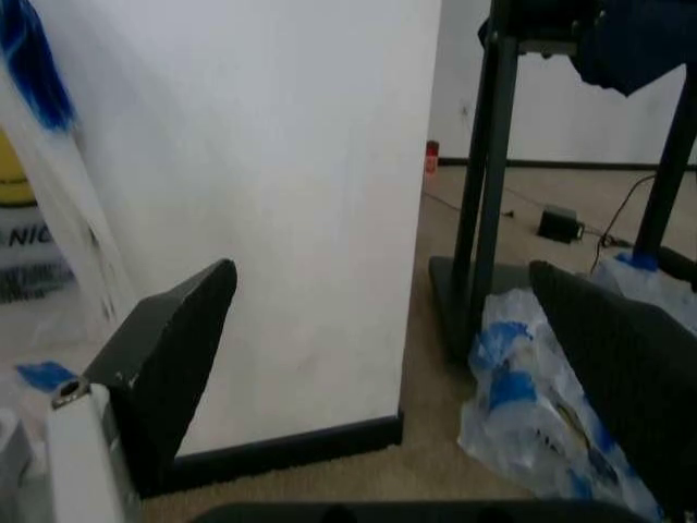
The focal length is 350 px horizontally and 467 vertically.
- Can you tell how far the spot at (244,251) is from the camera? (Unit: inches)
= 19.6
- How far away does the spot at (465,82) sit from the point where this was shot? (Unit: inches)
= 99.8
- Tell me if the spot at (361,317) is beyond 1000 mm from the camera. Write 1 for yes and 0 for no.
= 0
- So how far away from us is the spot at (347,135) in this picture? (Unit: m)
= 0.494
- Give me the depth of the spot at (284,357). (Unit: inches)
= 22.2
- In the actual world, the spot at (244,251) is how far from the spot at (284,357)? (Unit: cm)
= 14.9
